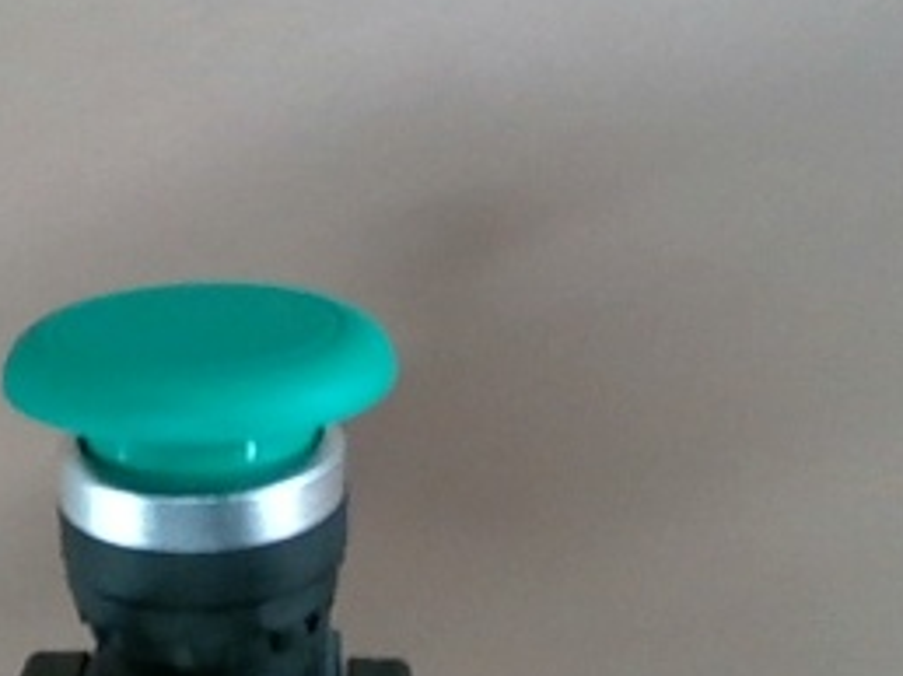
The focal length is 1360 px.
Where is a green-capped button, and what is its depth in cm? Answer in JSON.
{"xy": [208, 383], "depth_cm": 12.4}
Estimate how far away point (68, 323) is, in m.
0.139
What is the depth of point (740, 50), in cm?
32.8
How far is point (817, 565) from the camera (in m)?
0.348
